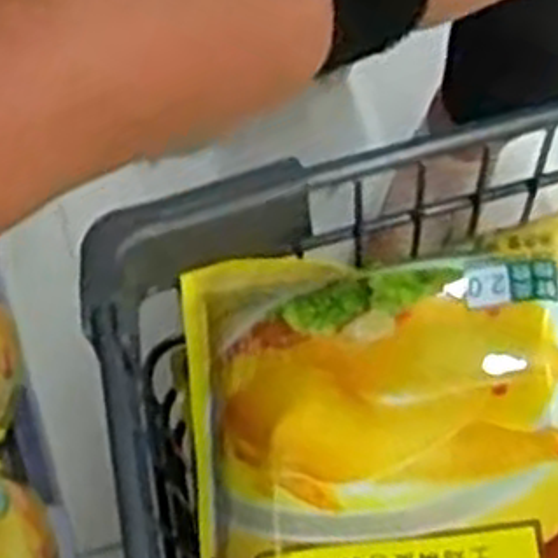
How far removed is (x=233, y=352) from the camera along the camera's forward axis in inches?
16.51

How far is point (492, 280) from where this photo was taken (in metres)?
0.391

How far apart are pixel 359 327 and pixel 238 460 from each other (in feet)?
0.198

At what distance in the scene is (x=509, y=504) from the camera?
14.42 inches

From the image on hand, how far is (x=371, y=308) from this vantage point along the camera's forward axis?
0.399m

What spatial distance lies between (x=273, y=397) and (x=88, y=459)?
0.651 meters

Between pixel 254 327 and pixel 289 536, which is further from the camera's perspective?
pixel 254 327

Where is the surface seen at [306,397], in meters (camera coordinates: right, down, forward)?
(0.009, 0.039, 0.392)

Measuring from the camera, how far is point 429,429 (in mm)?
374

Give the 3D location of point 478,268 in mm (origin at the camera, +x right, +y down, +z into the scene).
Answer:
(66, -3, 397)

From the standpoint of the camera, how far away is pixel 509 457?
0.365 meters

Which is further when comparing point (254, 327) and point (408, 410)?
point (254, 327)

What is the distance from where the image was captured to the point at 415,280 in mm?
400

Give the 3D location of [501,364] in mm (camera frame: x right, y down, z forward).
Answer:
(70, 27, 375)

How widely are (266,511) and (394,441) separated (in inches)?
1.90

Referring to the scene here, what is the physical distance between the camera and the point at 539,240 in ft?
1.305

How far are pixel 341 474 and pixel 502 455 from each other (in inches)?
2.01

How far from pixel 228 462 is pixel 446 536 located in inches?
3.14

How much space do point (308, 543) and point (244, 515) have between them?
0.087ft

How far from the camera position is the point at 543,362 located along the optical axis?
375 mm
